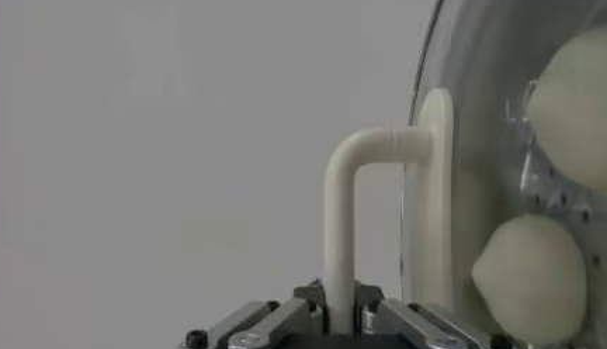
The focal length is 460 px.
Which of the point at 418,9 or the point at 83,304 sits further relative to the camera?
the point at 418,9

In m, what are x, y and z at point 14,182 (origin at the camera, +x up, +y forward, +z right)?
(-0.008, 0.494, -0.304)

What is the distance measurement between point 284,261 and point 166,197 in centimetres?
14.4

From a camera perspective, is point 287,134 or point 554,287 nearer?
point 554,287

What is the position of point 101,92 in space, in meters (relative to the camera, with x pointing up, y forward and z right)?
(0.089, 0.505, -0.217)

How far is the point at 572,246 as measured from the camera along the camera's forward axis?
0.257 meters

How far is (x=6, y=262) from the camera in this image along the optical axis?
0.485m

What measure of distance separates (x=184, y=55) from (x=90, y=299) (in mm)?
277

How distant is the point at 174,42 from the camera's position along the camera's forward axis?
51.4cm

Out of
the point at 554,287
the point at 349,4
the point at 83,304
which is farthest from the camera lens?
the point at 349,4

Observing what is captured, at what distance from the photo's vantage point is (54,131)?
50.0 centimetres

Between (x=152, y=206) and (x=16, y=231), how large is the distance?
5.57 inches

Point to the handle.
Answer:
(344, 213)

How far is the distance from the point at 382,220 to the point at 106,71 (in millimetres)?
345

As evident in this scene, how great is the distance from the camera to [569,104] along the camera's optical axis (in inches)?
7.82

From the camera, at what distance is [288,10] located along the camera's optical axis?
52.5 cm

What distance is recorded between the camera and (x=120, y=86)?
50.7 cm

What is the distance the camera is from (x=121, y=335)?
0.487 meters
